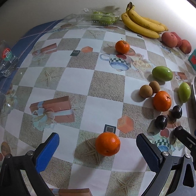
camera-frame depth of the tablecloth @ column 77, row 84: 18.0 cm
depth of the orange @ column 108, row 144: 11.2 cm
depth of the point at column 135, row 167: 11.9 cm
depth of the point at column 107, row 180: 11.0 cm
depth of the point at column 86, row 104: 16.5 cm
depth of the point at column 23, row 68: 20.6 cm
